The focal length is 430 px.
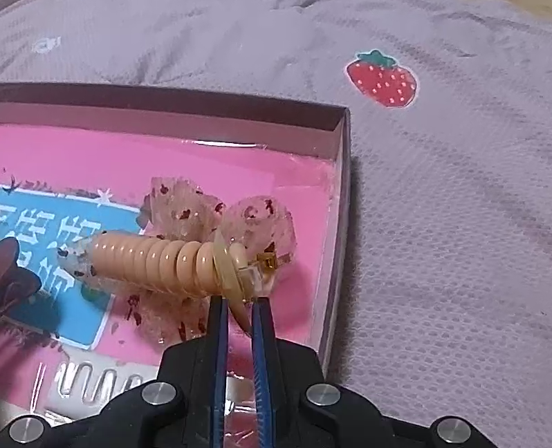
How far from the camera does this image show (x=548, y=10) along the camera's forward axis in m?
0.454

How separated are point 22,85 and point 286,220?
222 mm

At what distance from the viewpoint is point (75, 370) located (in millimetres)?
133

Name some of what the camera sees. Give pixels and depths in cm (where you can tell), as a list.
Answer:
- peach spiral hair tie [160, 261]
- sequin bow [236, 229]: 17.4 cm

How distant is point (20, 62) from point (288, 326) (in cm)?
34.1

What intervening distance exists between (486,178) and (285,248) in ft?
0.473

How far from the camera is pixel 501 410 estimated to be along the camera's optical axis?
0.157 meters

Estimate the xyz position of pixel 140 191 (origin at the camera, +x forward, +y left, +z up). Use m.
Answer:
(0.234, 0.077, 0.018)

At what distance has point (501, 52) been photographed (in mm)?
341

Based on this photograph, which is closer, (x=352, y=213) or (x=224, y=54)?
(x=352, y=213)

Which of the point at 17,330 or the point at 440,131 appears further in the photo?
the point at 440,131

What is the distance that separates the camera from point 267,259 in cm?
17.1

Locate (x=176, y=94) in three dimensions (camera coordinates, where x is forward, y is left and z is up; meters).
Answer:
(0.242, 0.059, 0.078)

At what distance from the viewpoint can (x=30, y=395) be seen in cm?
15.9

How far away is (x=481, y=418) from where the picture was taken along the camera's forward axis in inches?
6.12

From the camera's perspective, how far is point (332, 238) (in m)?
0.195

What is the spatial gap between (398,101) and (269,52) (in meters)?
0.112

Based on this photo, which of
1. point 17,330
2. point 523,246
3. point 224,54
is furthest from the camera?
point 224,54
